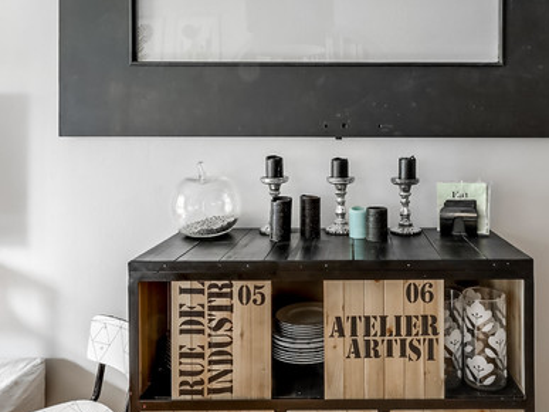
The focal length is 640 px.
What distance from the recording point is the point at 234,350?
1.90 m

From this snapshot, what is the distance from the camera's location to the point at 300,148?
239 cm

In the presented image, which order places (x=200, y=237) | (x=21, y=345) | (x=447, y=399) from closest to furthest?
(x=447, y=399)
(x=200, y=237)
(x=21, y=345)

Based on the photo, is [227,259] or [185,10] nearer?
[227,259]

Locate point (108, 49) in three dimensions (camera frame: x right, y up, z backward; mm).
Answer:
(-603, 590, -2402)

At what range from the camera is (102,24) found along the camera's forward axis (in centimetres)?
239

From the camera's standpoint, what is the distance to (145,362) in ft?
6.46

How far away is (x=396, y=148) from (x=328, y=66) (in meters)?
0.40

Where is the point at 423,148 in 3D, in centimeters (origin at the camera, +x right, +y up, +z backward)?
(56, 22, -232)

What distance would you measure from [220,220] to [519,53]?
123 cm

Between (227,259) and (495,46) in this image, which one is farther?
(495,46)

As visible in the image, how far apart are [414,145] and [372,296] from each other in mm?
732

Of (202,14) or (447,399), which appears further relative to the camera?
(202,14)

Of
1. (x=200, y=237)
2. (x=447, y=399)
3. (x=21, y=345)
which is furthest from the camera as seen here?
(x=21, y=345)

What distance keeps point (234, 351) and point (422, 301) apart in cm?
55

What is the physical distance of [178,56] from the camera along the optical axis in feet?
7.84

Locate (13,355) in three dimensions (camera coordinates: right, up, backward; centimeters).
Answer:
(-97, -55, -263)

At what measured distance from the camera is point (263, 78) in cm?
234

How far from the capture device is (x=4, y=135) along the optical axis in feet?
8.36

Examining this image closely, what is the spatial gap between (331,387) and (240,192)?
842 millimetres

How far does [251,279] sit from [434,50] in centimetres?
109

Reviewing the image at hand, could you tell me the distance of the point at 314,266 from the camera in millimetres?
1833

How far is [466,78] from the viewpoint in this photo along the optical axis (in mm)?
2227
